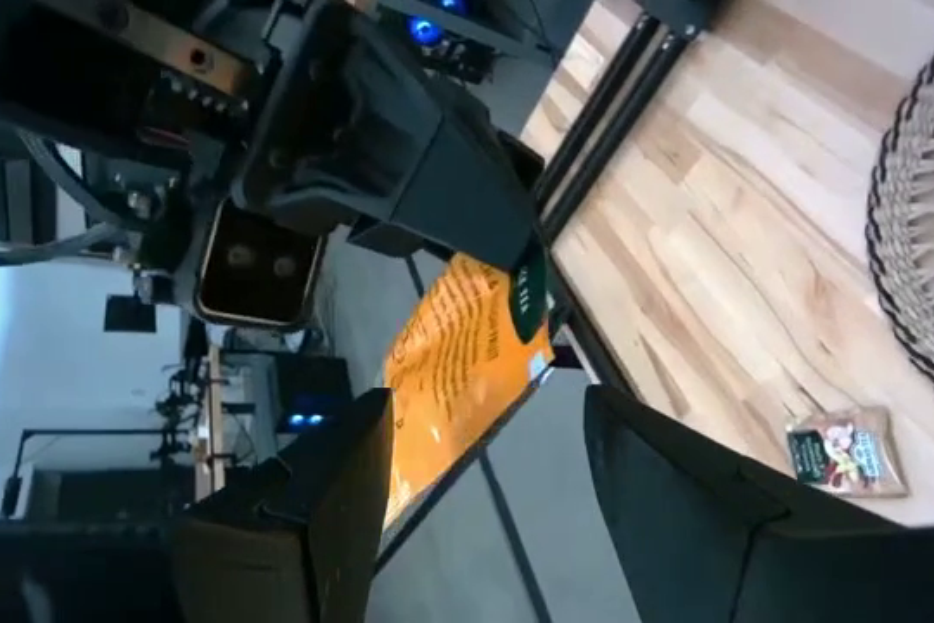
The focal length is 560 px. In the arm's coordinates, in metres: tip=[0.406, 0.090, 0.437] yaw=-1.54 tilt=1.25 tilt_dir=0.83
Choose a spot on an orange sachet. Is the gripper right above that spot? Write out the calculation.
Orange sachet: at (464, 374)
Spot straight below the gripper: (494, 414)
Gap right in the image ≈ -0.009 m
Gap up in the image ≈ 0.011 m
Image right, in the arm's axes = (cos(yaw), sin(yaw)) = (cos(-1.54), sin(-1.54)) = (0.031, -1.000)
Image up, in the arm's axes = (-sin(yaw), cos(yaw)) = (1.000, 0.031)
Move = gap right × image right + gap up × image up = -0.009 × (0.031, -1.000) + 0.011 × (1.000, 0.031) = (0.011, 0.009) m
Target = tip + move = (0.406, 0.090) + (0.011, 0.009) = (0.417, 0.099) m
Length of the move = √(0.011² + 0.009²) = 0.014 m
Lined up (within 0.02 m)? 0.014 < 0.02, so yes
